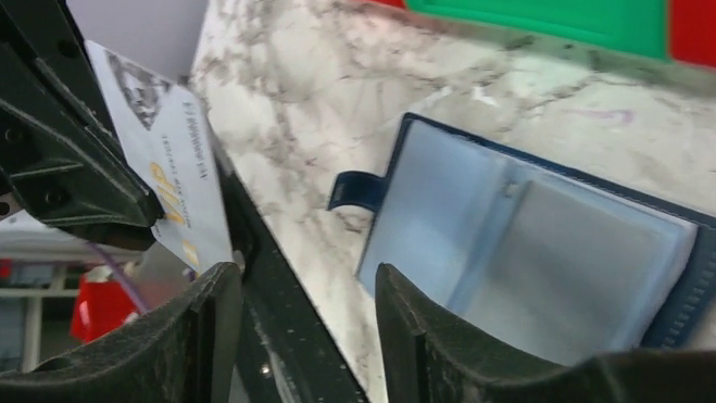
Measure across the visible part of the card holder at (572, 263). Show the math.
True span ~ 16.4 cm
Edges: (333, 186), (702, 313)
Apparent span = sqrt((702 - 333)**2 + (313 - 186)**2) = 390 px
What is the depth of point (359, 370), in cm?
28.3
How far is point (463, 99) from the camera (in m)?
0.23
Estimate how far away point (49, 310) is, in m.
2.58
